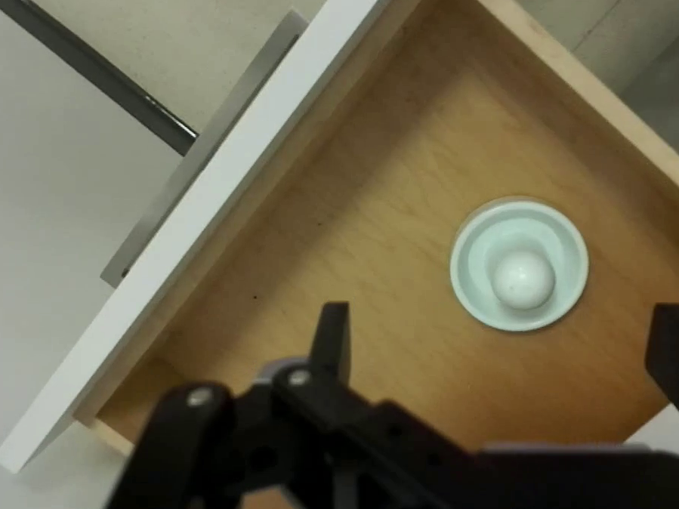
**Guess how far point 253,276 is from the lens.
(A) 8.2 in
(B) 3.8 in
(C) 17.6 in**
C

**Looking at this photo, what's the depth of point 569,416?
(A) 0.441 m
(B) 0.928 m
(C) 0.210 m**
A

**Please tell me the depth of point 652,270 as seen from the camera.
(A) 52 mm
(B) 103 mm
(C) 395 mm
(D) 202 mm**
C

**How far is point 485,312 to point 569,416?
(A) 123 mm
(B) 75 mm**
A

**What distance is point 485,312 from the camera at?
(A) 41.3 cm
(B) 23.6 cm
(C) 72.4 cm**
A

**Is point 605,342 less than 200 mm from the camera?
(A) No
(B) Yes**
A

